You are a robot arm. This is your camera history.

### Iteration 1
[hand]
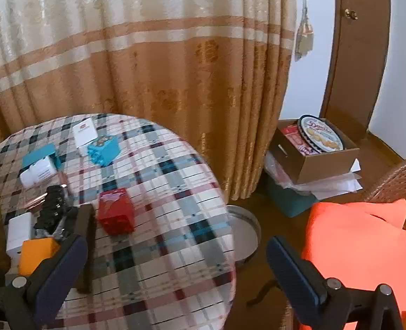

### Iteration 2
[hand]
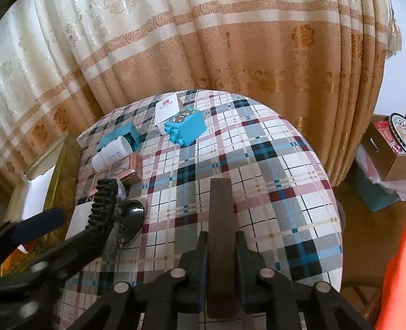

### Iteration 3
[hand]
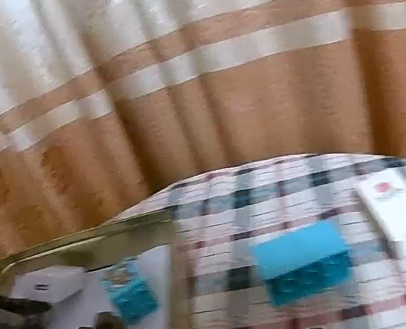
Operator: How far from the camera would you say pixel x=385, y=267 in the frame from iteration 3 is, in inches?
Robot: 8.7
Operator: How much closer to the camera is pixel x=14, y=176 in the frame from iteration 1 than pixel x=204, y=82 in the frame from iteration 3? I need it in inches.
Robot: 5.9
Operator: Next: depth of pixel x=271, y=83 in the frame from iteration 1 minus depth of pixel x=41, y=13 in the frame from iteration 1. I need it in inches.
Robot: 13.9
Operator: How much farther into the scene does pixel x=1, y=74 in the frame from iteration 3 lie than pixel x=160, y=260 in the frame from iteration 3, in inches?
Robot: 5.6
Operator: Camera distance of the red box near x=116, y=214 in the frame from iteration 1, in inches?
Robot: 7.6
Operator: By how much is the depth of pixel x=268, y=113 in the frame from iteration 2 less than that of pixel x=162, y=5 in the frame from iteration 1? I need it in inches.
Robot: 9.0
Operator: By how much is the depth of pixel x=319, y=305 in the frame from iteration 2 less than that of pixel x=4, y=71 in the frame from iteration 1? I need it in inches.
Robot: 10.8
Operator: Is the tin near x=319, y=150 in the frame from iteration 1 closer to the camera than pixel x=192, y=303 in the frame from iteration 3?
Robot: No
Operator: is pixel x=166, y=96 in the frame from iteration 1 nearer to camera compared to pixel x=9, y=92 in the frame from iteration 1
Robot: No
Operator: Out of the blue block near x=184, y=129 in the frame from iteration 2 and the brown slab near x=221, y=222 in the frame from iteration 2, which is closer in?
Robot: brown slab
